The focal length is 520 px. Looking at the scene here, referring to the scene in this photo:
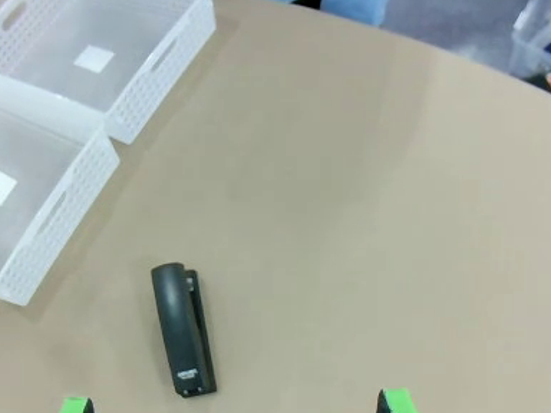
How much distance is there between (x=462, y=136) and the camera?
0.523m

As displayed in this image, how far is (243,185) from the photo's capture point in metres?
0.529

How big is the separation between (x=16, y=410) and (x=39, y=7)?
553 millimetres

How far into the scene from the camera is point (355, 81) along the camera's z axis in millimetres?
570

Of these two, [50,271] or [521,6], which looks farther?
[521,6]

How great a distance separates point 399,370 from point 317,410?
8.0cm

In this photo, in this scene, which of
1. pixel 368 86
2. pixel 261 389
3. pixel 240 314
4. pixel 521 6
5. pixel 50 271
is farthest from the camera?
pixel 521 6

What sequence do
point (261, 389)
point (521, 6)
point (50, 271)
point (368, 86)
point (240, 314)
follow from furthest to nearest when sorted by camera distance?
point (521, 6)
point (368, 86)
point (50, 271)
point (240, 314)
point (261, 389)

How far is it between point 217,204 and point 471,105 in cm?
29.5

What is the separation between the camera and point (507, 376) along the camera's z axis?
0.414m

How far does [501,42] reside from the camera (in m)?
1.725

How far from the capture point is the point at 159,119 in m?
0.582

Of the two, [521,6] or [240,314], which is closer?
[240,314]

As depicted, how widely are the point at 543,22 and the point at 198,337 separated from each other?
1863mm

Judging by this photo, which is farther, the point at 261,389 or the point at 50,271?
the point at 50,271

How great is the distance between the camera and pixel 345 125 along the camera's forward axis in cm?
54.6

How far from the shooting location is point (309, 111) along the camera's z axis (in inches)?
22.02

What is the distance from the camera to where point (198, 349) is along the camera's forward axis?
1.397 feet

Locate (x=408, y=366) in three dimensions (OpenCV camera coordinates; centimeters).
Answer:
(11.8, 13.7, 43.1)

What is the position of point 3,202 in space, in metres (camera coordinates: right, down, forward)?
(-0.322, -0.010, 0.561)

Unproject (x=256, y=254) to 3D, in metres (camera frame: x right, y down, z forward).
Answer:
(-0.018, 0.046, 0.495)

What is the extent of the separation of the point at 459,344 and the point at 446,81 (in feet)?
0.955

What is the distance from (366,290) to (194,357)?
0.166 m
